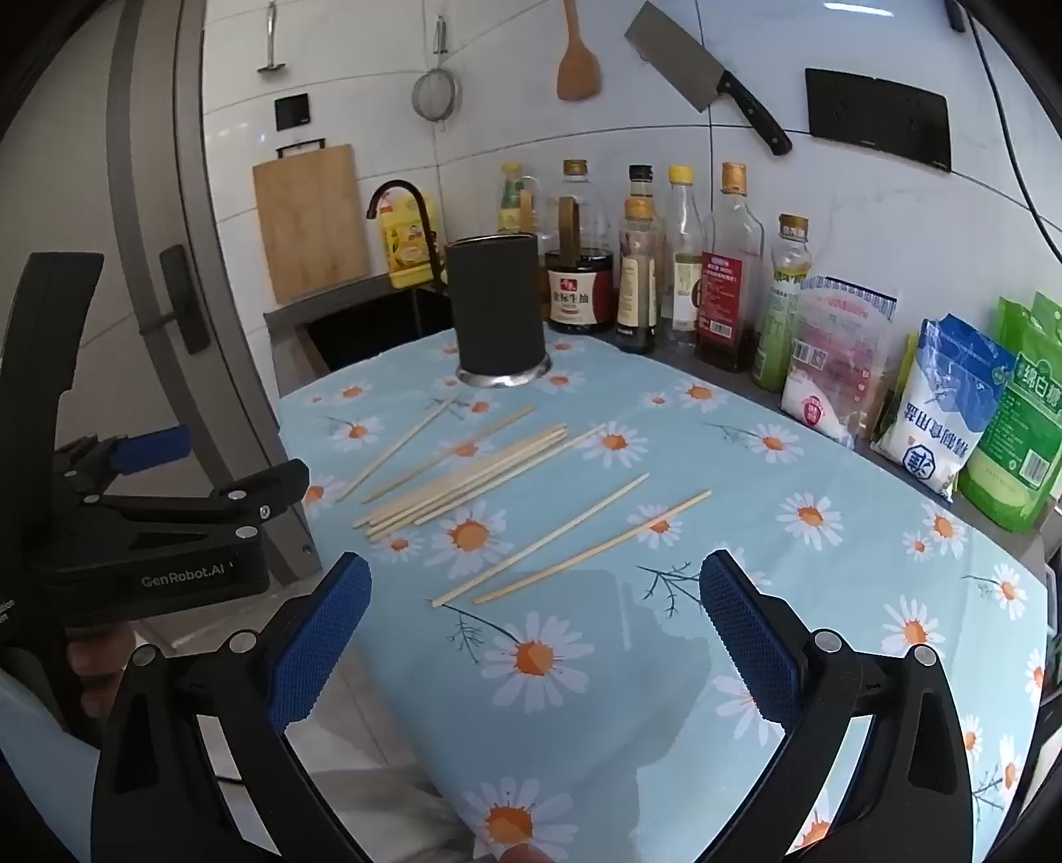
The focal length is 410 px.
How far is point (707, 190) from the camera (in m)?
0.42
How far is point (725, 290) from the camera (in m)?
0.42
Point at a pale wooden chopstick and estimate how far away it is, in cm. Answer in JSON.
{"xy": [628, 534], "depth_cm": 27.3}
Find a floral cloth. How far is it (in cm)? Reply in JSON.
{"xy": [584, 717], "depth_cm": 17.3}
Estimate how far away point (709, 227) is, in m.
0.41
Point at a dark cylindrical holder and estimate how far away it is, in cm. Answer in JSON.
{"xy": [496, 301], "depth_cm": 41.8}
